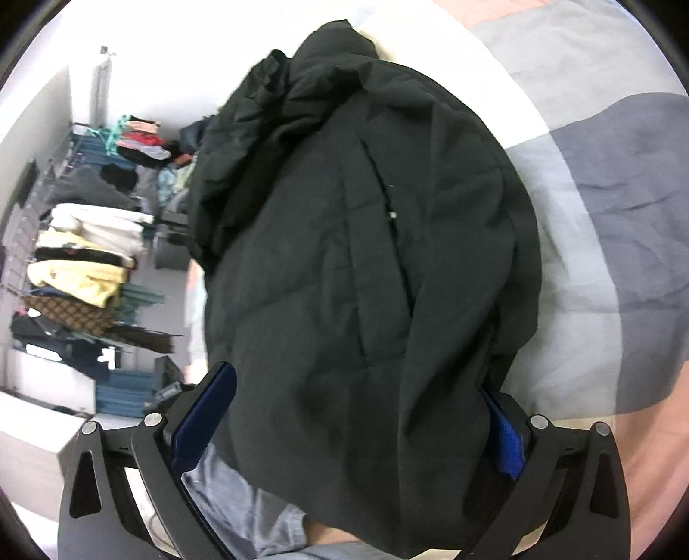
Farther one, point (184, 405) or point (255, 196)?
point (255, 196)
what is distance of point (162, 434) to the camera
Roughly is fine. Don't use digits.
six centimetres
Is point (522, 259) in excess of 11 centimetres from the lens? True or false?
false
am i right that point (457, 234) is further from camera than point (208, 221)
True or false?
false
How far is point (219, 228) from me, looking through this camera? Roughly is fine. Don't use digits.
thirty-seven centimetres
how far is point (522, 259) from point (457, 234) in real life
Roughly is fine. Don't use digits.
three centimetres
